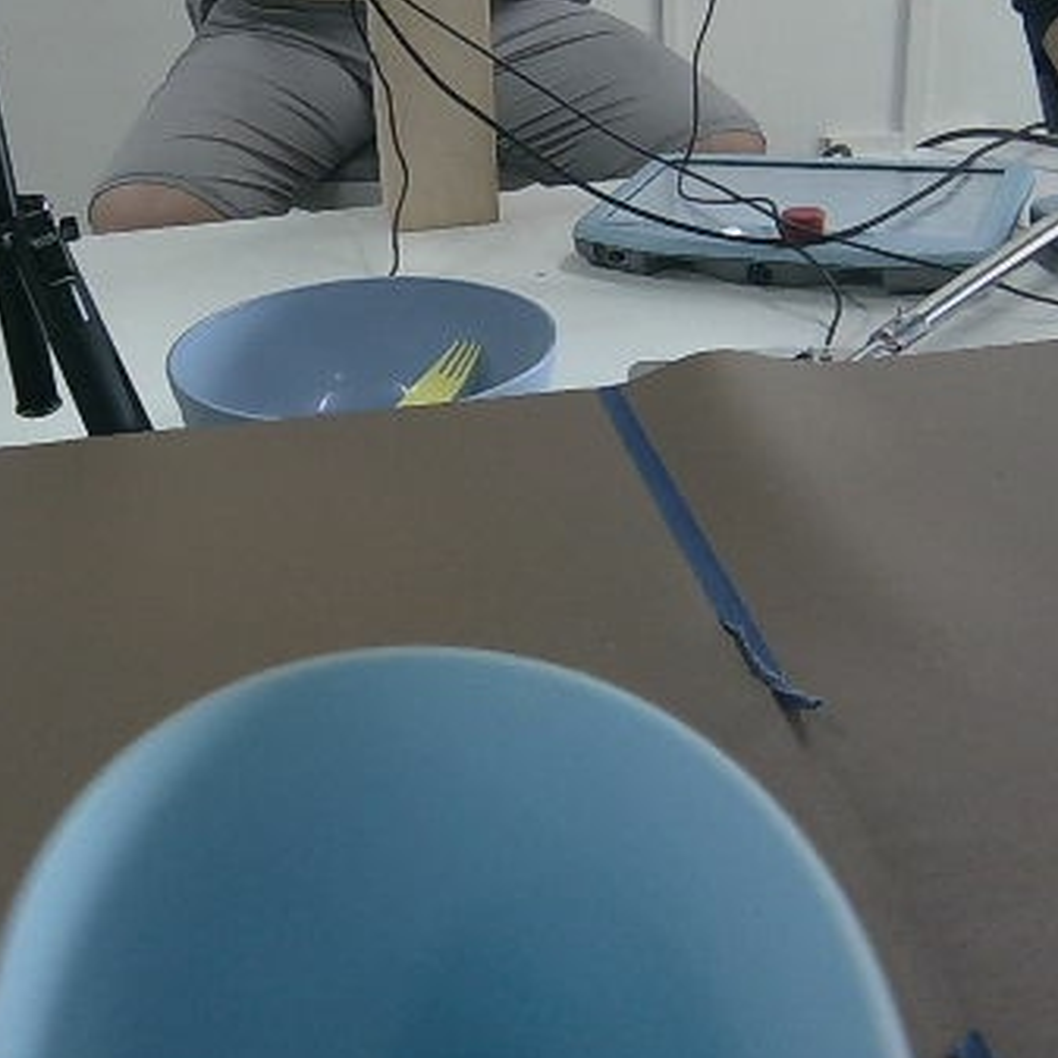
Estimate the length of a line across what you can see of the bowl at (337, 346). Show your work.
Physical span ≈ 19.7 cm
Edge pixels: (166, 364), (554, 324)
Span in the image = √((554 − 166)² + (364 − 324)²) = 390 px
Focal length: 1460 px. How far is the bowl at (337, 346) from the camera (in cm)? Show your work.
Distance from the camera = focal length × physical span / span in the image = 1460 × 19.7 / 390 = 73.7 cm
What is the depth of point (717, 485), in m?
0.547
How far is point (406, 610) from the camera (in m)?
0.489
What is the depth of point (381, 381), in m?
0.801
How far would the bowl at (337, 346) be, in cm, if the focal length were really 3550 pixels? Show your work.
Distance from the camera = focal length × physical span / span in the image = 3550 × 19.7 / 390 = 179.3 cm
